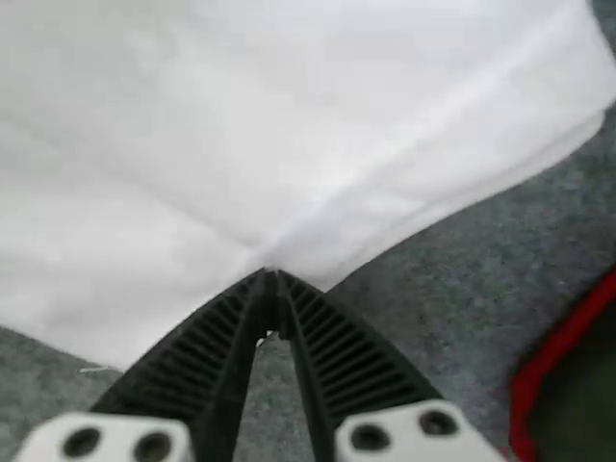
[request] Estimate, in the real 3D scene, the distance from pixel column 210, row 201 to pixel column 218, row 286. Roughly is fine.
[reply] around 1 in
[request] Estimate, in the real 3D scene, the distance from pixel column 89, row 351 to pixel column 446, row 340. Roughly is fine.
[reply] around 5 in
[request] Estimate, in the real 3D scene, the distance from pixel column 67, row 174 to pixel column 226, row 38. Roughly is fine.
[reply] around 2 in
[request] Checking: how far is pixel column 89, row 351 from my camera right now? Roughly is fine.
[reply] around 6 in
